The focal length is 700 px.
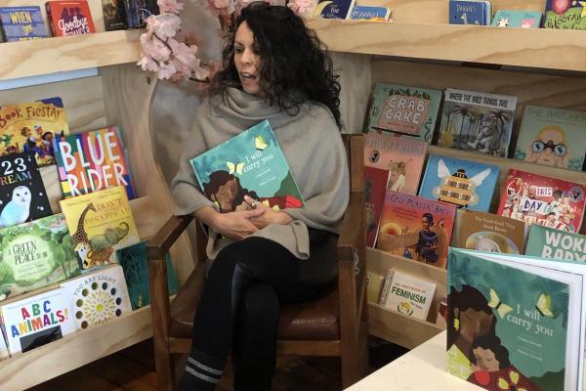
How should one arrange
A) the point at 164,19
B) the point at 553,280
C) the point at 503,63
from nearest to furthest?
the point at 553,280, the point at 503,63, the point at 164,19

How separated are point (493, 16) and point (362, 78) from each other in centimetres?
63

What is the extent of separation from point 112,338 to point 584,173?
153 centimetres

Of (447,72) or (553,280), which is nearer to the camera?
(553,280)

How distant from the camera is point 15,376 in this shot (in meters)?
2.04

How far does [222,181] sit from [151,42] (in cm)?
48

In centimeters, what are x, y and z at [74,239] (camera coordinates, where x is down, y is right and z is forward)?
(14, -70, 227)

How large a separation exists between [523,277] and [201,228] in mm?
1316

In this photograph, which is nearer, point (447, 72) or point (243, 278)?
point (243, 278)

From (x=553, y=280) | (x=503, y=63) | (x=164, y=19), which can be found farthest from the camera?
(x=164, y=19)

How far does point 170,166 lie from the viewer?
8.89ft

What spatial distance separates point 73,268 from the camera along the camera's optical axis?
7.48 feet

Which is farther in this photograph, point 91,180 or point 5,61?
point 91,180

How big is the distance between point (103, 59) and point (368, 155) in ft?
3.14

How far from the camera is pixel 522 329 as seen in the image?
3.90 ft

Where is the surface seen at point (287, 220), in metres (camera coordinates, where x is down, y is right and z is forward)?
(0.07, -0.02, 2.07)

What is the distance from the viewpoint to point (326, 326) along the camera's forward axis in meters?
1.88

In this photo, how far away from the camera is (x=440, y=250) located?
2258 millimetres

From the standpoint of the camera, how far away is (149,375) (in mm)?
2531

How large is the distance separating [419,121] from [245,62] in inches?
25.4

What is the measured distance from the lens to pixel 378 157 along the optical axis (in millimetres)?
2455

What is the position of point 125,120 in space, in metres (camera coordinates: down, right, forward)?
(-0.26, -0.59, 2.47)

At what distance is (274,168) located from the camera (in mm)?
2145
